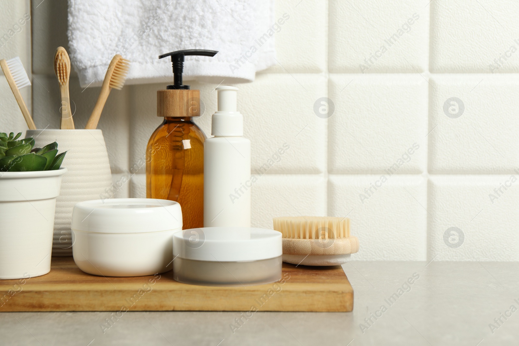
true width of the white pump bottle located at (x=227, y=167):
0.043 m
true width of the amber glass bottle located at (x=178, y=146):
0.053 m
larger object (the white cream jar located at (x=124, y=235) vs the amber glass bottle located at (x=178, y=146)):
the amber glass bottle
